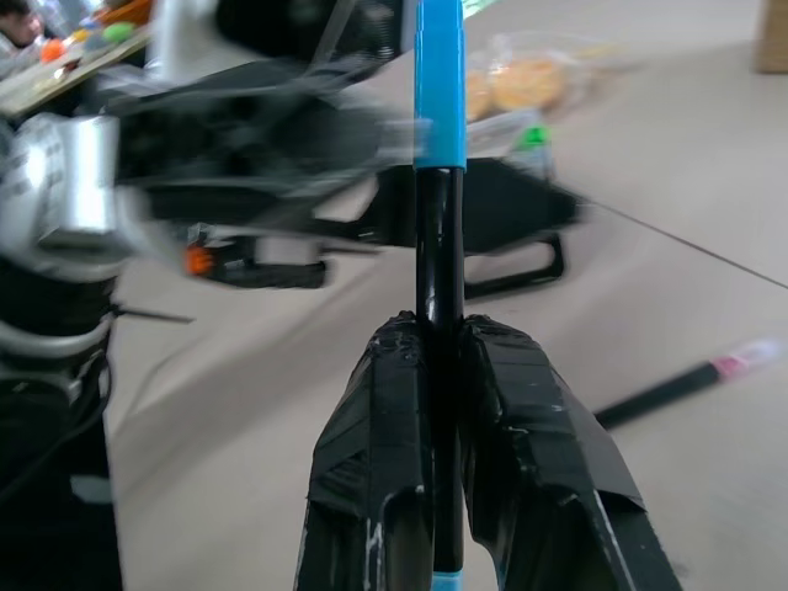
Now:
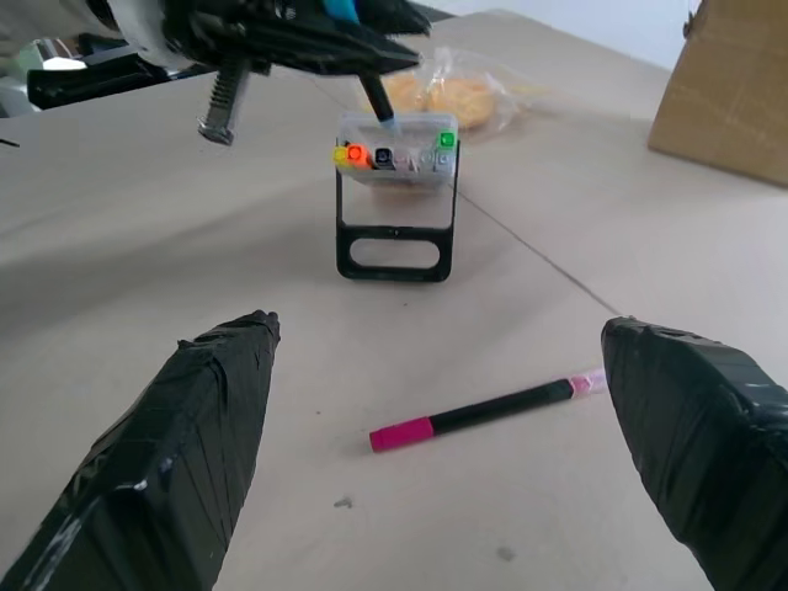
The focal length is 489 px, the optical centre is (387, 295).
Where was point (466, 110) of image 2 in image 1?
[534, 92]
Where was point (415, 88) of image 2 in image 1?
[476, 85]
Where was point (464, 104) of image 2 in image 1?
[531, 86]
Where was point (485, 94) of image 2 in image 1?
[552, 70]
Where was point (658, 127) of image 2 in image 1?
[764, 47]
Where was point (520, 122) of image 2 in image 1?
[596, 87]
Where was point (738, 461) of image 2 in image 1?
on the gripper
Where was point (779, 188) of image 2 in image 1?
out of view
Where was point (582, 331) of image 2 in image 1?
[730, 303]
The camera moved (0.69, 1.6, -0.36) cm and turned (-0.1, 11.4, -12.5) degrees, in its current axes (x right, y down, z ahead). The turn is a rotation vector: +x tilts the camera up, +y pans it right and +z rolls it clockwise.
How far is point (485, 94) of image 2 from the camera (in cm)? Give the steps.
Match in image 1: (552, 70)
Lens distortion: small
Corrected for the turn = (552, 70) rotated by (0.1, -11.4, 12.5) degrees = (492, 110)
Shift in y = 110 − 94 = 16 px
Pixels from centre = 110 − 295 = -185 px
Depth = (focal length × move down − pixels from centre × move ahead) / shift = (489 × 1.6 − (-185) × (-0.36)) / 16 = (782.4 − 66.6) / 16 = 715.8 / 16 = 44.7 cm
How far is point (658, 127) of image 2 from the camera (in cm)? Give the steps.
Match in image 1: (764, 47)
Lens distortion: small
Corrected for the turn = (764, 47) rotated by (0.1, -11.4, 12.5) degrees = (666, 144)
Shift in y = 144 − 127 = 17 px
Pixels from centre = 144 − 295 = -151 px
Depth = (focal length × move down − pixels from centre × move ahead) / shift = (489 × 1.6 − (-151) × (-0.36)) / 17 = (782.4 − 54.36) / 17 = 728.04 / 17 = 42.8 cm
